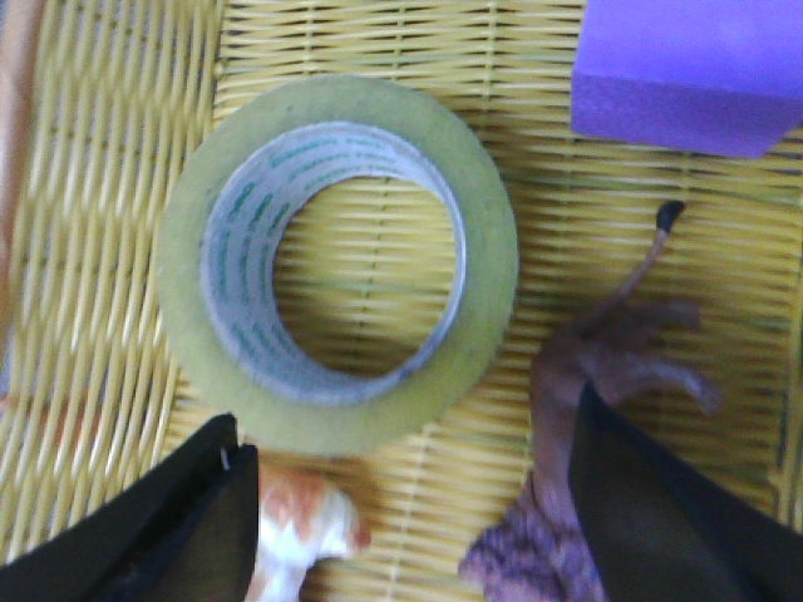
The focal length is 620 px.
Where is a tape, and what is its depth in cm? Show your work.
Pixel: (324, 131)
Opposite edges: (264, 94), (407, 432)
Apparent span = √((407 − 264)² + (432 − 94)²) = 367 px
Real span ≈ 11.2 cm
Distance = focal length × real span / apparent span = 620 × 11.2 / 367 = 18.9 cm
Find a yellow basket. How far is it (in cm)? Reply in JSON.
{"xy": [138, 75], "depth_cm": 23.0}
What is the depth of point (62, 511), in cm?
21.6
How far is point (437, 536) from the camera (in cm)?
21.5
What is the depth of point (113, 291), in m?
0.23
